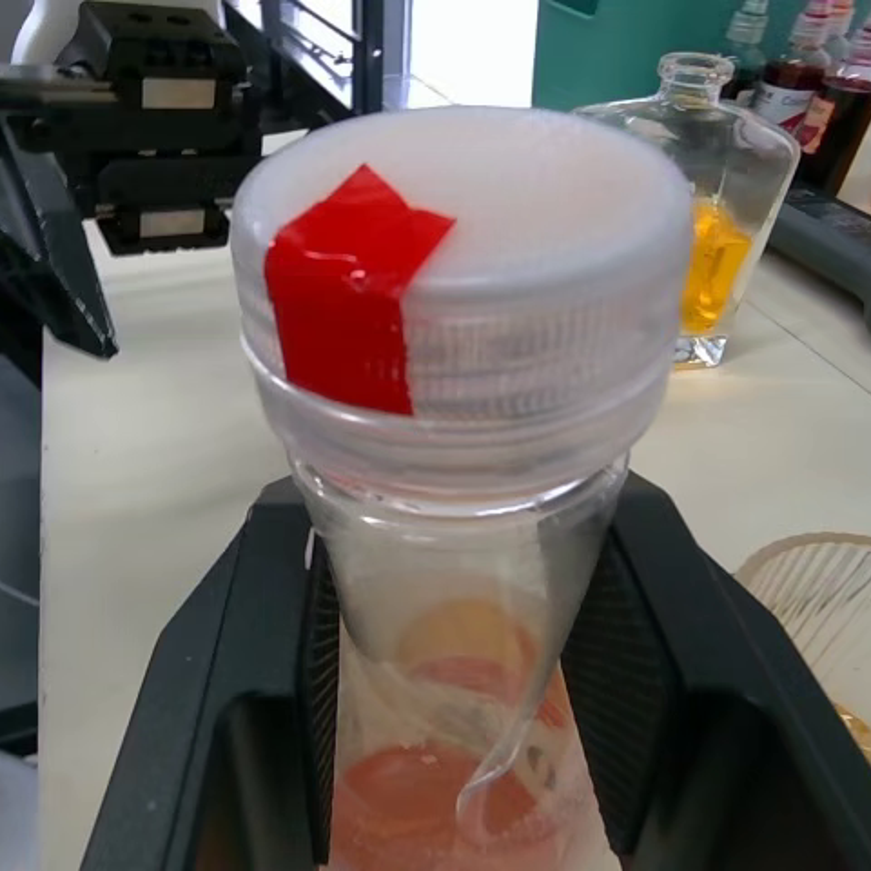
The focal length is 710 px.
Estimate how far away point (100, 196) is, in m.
0.19
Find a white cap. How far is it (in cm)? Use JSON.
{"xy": [538, 416], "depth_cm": 5.5}
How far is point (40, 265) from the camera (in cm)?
14.7
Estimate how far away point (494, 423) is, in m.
0.06
